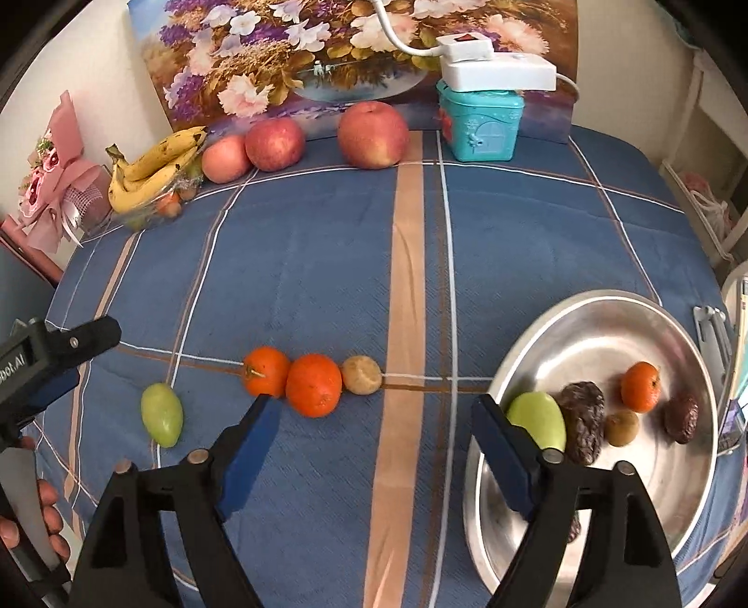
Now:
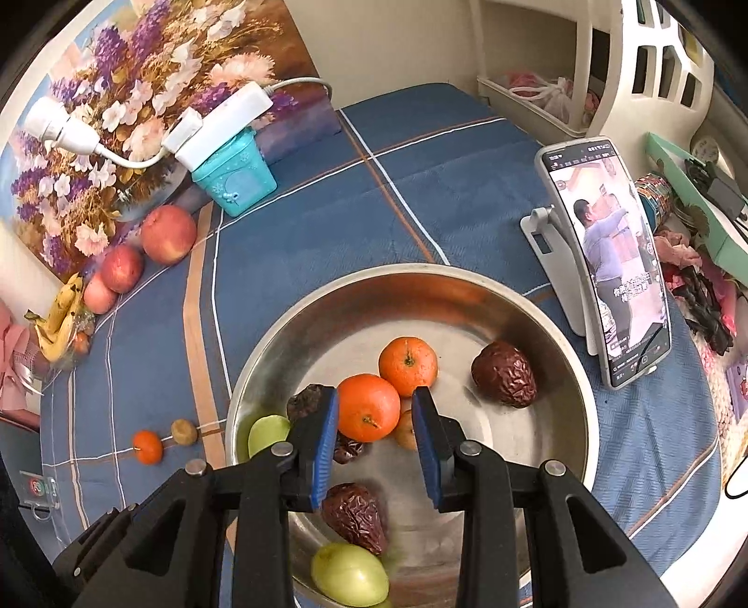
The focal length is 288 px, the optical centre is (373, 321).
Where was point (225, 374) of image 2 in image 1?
[452, 324]
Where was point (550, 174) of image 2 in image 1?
[741, 295]
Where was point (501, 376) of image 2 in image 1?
[686, 419]
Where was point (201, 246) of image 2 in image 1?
[415, 167]
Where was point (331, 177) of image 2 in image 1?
[566, 183]
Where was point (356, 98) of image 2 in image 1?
[573, 120]
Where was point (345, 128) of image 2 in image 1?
[571, 145]
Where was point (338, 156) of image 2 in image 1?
[567, 167]
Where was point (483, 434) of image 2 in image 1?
[652, 460]
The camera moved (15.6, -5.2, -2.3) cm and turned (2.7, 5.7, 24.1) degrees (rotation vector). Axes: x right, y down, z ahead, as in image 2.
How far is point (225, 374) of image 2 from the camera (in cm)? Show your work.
In image 1: (452, 324)
Lens distortion: too large to triangulate
Depth by eye ≈ 21.6 cm
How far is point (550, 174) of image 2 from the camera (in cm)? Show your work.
In image 1: (741, 295)
Lens distortion: too large to triangulate
Depth by eye ≈ 12.5 cm
